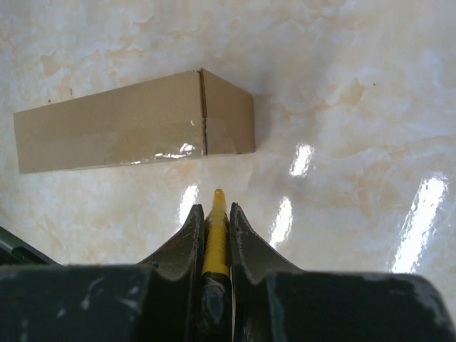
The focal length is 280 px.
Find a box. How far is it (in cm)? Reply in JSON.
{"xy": [190, 114], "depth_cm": 16.4}
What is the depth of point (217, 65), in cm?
25.5
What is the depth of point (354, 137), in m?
0.214
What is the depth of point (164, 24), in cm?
27.5
